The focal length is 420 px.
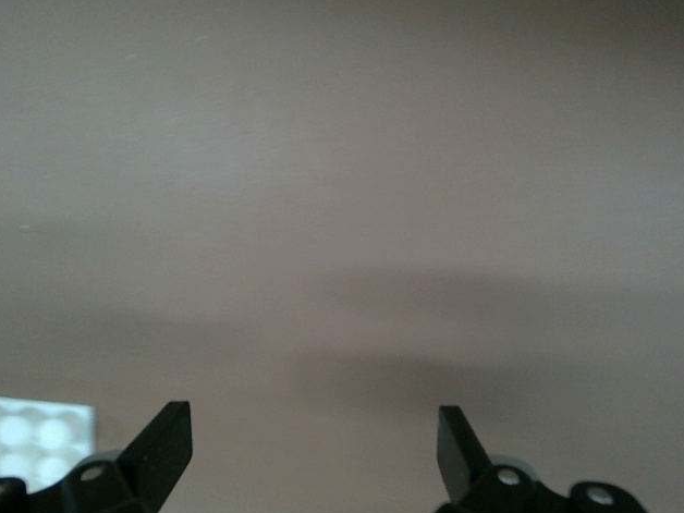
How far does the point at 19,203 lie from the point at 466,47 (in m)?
0.364

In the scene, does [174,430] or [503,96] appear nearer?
[174,430]

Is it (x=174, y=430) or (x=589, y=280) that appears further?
(x=589, y=280)

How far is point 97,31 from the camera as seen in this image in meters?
0.317

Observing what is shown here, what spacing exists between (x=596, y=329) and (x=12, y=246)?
0.464m

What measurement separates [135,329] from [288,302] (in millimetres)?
126

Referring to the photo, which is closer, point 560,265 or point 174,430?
point 174,430

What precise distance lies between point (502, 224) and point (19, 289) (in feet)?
1.265

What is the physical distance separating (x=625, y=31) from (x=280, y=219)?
0.935 feet

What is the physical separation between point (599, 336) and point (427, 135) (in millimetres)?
203

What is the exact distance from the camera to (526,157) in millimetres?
311

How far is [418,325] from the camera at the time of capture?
1.072ft

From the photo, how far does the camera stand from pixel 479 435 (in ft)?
1.095

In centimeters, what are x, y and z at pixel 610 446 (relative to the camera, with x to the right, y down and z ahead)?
(21.4, 15.1, 32.9)

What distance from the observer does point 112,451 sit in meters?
0.348

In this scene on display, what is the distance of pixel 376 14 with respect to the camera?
30.6cm

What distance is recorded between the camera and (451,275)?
1.056ft

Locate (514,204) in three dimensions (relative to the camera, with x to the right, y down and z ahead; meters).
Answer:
(0.129, -0.039, 0.314)

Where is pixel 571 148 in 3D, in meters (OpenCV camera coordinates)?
(0.170, -0.080, 0.309)

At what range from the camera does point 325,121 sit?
0.315m

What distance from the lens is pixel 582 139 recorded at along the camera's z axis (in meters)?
0.308
